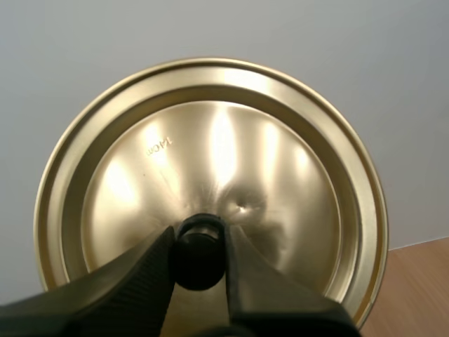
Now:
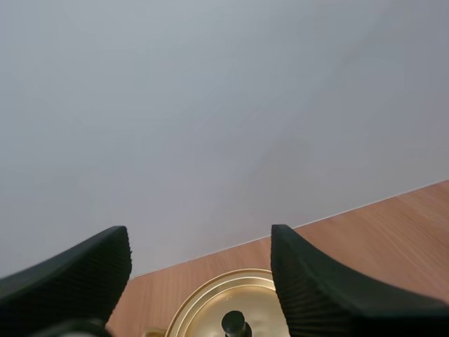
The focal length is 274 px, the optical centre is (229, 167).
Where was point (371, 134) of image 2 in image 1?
[428, 193]
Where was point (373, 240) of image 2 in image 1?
[414, 295]
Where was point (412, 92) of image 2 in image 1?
out of view
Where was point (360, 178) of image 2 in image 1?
[407, 228]
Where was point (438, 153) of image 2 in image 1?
out of view
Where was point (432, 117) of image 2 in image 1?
out of view
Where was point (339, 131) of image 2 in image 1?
[396, 192]
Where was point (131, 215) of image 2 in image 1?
hidden
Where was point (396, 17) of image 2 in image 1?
out of view
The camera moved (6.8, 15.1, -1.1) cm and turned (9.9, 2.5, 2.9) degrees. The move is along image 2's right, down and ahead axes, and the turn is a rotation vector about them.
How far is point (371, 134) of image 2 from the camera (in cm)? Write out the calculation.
Same point in image 1: (428, 193)
Lens distortion: small
Corrected for the turn = (428, 193) rotated by (-9.9, -2.5, -2.9) degrees = (418, 231)
Shift in y = 231 - 134 = 97 px
Pixels from centre = 231 - 167 = 64 px
Depth = (focal length × move down - pixels from centre × move ahead) / shift = (274 × 15.1 - 64 × (-1.1)) / 97 = (4137.4 - (-70.4)) / 97 = 4207.8 / 97 = 43.4 cm
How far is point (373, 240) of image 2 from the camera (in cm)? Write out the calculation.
Same point in image 1: (414, 295)
Lens distortion: small
Corrected for the turn = (414, 295) rotated by (-9.9, -2.5, -2.9) degrees = (422, 343)
Shift in y = 343 - 240 = 103 px
Pixels from centre = 343 - 167 = 176 px
Depth = (focal length × move down - pixels from centre × move ahead) / shift = (274 × 15.1 - 176 × (-1.1)) / 103 = (4137.4 - (-193.6)) / 103 = 4331 / 103 = 42.0 cm
